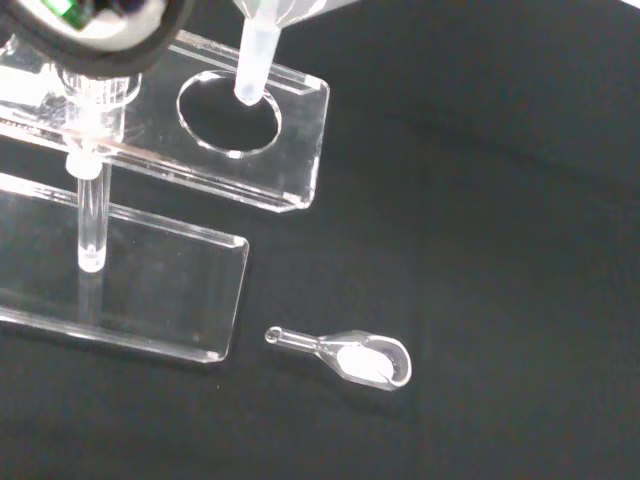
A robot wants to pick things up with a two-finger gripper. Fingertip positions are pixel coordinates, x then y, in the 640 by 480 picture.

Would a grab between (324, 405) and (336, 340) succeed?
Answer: No

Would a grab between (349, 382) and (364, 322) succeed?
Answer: Yes

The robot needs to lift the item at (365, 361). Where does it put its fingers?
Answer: [[359, 393], [363, 317]]

